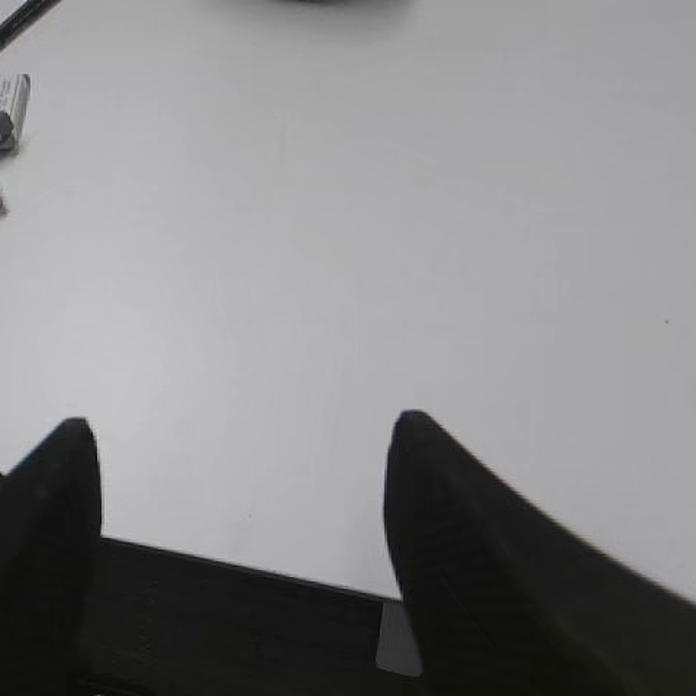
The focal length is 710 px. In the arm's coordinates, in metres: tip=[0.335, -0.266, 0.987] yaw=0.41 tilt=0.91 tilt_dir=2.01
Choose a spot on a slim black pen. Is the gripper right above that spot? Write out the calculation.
Slim black pen: pixel (7, 29)
Going straight down, the gripper lands at: (264, 608)
Gap right in the image ≈ -0.153 m
Gap up in the image ≈ 0.347 m
Image right, in the arm's axes = (cos(yaw), sin(yaw)) = (cos(0.41), sin(0.41)) = (0.917, 0.399)
Image up, in the arm's axes = (-sin(yaw), cos(yaw)) = (-0.399, 0.917)
Move = gap right × image right + gap up × image up = -0.153 × (0.917, 0.399) + 0.347 × (-0.399, 0.917) = (-0.279, 0.257) m
Goal = tip + move = (0.335, -0.266) + (-0.279, 0.257) = (0.056, -0.009) m
Length of the move = √((-0.279)² + 0.257²) = 0.379 m
Lined up (within 0.02 m)? 0.379 ≥ 0.02, so no
